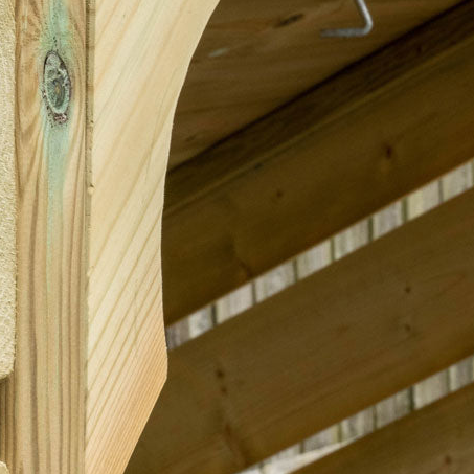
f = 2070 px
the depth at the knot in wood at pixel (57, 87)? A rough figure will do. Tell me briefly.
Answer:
Maybe 113 cm.
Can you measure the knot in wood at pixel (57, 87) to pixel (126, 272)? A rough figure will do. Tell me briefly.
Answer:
I'd say 11 cm.
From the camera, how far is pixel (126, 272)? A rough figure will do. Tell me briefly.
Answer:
116 cm or so.
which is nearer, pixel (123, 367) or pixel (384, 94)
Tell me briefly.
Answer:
Should be pixel (123, 367).
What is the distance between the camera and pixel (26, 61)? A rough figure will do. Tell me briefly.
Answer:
The depth is 111 cm.
